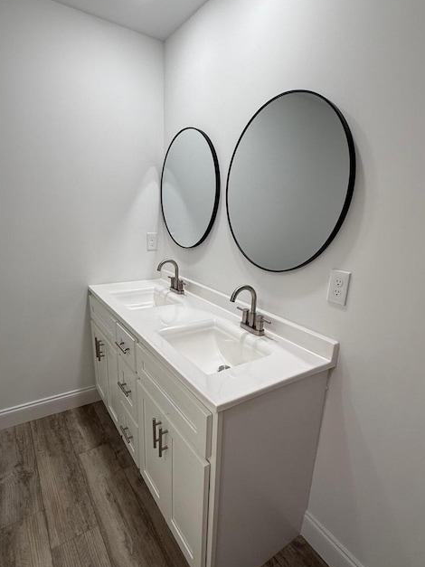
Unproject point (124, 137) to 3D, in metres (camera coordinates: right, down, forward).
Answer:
(-0.56, -0.93, 2.10)

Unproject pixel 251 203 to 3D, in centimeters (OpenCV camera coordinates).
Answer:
(19, -37, 149)

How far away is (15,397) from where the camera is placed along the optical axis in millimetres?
2034

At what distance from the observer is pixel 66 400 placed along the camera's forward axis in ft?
7.18

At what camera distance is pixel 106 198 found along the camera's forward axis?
2103 millimetres

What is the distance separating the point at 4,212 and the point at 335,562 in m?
2.35

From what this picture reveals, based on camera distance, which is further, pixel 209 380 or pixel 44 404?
pixel 44 404

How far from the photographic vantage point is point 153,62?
2131 millimetres

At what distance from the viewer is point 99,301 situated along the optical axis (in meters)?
1.90

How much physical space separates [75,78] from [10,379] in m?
1.84

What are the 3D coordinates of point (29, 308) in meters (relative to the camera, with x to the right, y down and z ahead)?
(-1.12, 0.16, 1.99)

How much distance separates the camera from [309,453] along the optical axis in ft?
4.16

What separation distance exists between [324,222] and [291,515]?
124 cm

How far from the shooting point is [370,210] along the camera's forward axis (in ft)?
3.42

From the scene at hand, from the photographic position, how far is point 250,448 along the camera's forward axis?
1019 millimetres

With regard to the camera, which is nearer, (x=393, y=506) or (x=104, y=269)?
(x=393, y=506)

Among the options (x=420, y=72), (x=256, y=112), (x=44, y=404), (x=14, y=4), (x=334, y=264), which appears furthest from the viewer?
(x=44, y=404)

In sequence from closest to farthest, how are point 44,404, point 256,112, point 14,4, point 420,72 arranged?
point 420,72, point 256,112, point 14,4, point 44,404

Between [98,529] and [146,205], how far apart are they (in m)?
1.87

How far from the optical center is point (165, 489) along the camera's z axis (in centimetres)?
128

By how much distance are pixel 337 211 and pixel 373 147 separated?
0.22 metres

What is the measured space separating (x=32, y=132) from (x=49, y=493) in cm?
191
